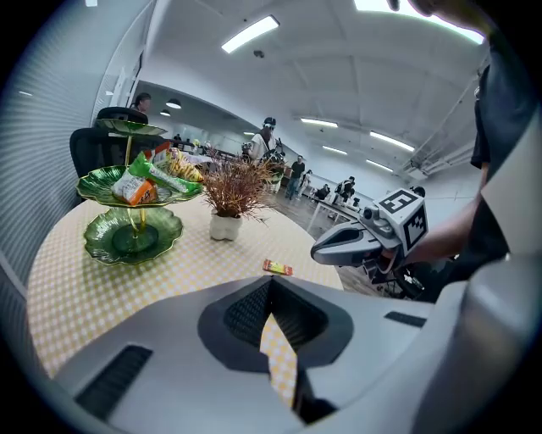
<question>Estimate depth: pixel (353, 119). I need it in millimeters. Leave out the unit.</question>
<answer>3083</answer>
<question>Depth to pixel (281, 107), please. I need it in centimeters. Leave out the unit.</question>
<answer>371.0</answer>
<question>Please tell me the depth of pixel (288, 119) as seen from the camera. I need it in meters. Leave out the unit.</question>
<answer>4.199</answer>
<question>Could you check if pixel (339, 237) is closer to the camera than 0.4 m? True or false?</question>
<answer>True</answer>
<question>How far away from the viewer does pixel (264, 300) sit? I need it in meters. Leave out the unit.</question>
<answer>0.091</answer>
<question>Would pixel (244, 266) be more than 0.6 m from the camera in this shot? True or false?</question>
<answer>False</answer>
